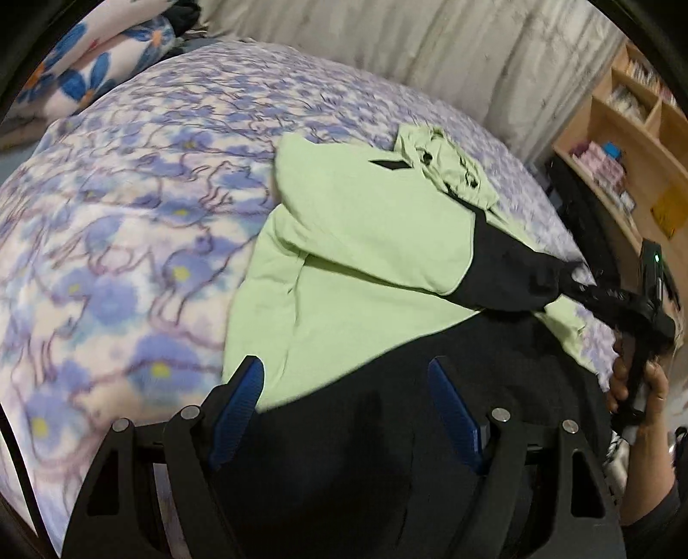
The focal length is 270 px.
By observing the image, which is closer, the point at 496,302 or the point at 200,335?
the point at 200,335

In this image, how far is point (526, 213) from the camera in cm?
57.5

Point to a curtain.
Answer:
(387, 47)

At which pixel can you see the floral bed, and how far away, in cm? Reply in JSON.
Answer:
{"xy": [129, 215], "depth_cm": 17.1}

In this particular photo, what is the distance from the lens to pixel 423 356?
7.14 inches

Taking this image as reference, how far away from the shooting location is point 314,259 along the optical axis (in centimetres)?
20.6

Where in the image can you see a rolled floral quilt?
(99, 56)

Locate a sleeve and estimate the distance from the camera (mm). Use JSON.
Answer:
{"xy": [512, 271], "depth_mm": 276}

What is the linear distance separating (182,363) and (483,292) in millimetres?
276

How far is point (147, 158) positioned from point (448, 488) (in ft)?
1.360

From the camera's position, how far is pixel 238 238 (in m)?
0.207

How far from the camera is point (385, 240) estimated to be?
0.242m

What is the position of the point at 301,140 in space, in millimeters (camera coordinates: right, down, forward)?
(-55, -203, 310)

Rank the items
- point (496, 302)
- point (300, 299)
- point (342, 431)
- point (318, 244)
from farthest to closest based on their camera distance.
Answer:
1. point (496, 302)
2. point (318, 244)
3. point (300, 299)
4. point (342, 431)

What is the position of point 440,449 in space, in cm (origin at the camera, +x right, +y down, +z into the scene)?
(6.3, 10.1, 14.1)

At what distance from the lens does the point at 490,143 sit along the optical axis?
87.4cm

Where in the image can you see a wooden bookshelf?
(632,142)

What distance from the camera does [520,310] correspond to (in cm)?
25.2

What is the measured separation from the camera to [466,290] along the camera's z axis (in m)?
0.247

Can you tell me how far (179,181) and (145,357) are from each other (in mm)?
177

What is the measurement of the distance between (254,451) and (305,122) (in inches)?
18.46

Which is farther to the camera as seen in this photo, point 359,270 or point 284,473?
point 359,270
